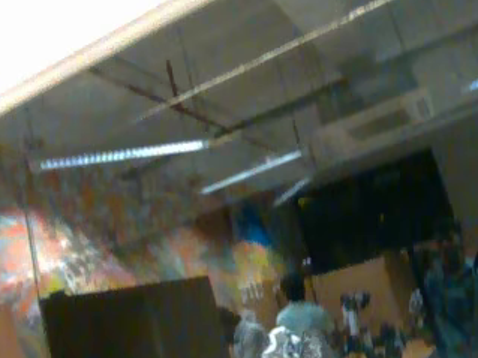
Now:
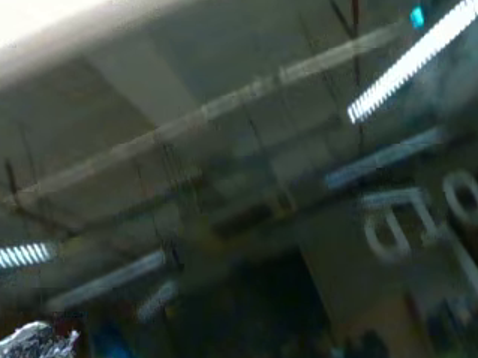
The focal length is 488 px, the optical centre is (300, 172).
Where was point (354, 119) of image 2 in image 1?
out of view
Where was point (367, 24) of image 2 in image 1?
out of view
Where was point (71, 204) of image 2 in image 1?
[225, 104]
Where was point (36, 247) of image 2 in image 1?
[194, 141]
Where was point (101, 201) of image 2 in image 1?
[251, 102]
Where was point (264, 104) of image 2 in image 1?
[411, 6]
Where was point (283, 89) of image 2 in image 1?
out of view
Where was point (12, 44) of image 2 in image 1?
out of view
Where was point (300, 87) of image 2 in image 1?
out of view
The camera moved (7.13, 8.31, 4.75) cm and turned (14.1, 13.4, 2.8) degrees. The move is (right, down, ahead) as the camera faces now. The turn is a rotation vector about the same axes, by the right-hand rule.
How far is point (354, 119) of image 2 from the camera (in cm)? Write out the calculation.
Same point in image 1: out of view, so can't triangulate
Depth by eye: about 149.9 cm
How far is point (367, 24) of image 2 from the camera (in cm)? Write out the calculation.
Same point in image 1: out of view, so can't triangulate
Depth by eye: about 142.6 cm
